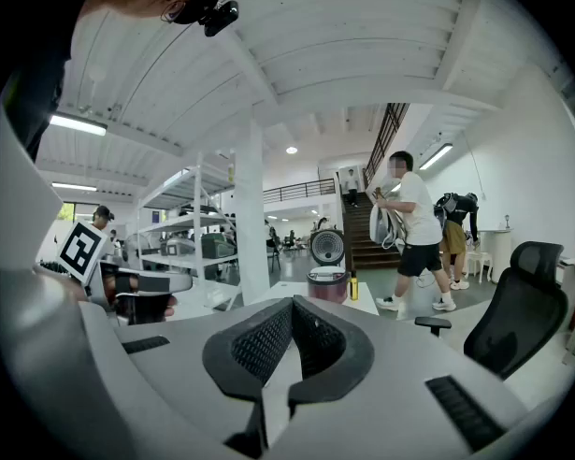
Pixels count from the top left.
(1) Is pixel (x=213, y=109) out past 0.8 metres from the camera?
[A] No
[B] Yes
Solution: [B] Yes
